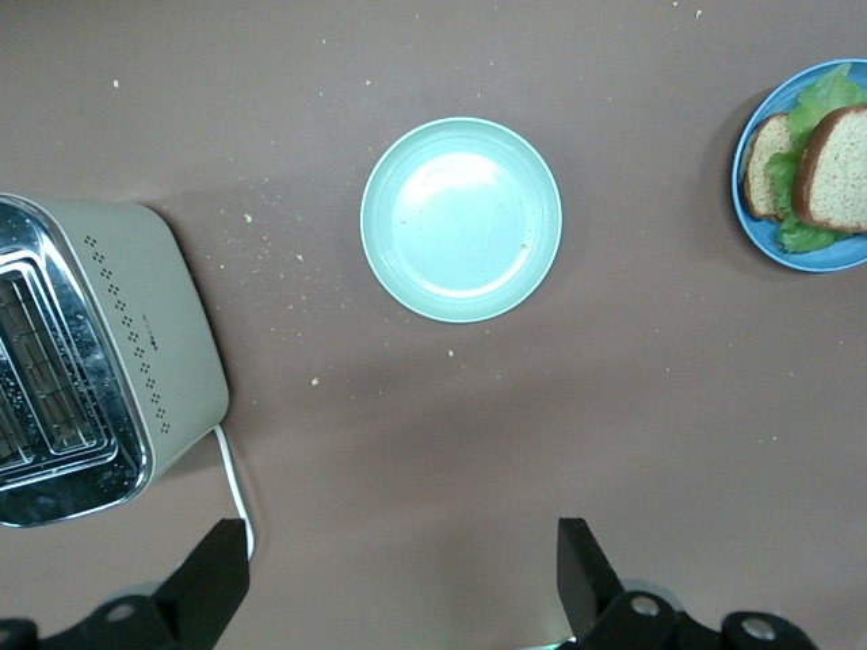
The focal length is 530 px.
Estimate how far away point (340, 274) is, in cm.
55.0
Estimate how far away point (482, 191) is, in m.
0.527
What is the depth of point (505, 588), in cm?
62.3
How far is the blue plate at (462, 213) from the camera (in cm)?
52.0
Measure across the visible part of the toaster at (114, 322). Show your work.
True size ~ 25.5 cm
Edge pixels: (114, 203), (114, 504)
Size in the image = 504 - 203 = 301 px
